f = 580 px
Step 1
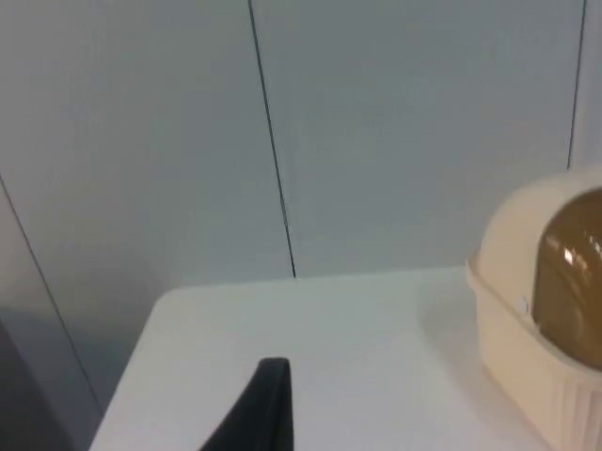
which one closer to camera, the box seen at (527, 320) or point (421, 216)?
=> the box seen at (527, 320)
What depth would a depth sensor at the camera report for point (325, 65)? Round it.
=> 73 cm
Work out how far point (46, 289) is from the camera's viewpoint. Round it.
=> 92 cm
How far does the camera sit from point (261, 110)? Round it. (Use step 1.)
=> 76 cm
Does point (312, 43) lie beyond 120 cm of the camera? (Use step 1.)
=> no
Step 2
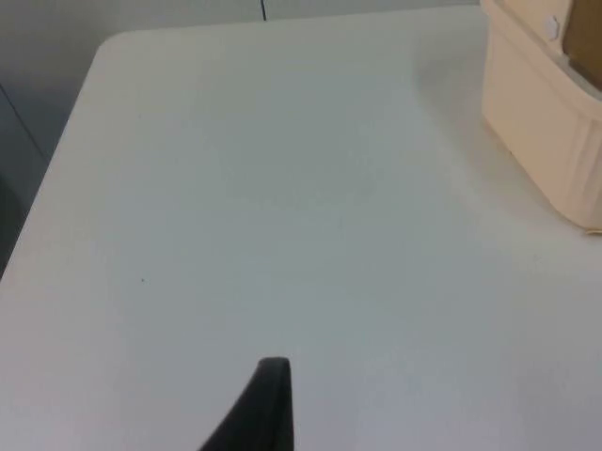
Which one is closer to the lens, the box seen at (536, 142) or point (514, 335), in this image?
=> point (514, 335)
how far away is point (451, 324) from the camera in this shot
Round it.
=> 44 cm
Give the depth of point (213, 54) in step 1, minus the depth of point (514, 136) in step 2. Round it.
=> 19 cm
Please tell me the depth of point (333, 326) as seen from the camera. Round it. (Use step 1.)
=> 79 cm
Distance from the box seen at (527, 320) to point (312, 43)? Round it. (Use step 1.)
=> 41 cm
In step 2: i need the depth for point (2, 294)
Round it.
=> 49 cm
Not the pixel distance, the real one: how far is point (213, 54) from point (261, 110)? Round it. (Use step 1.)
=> 9 cm
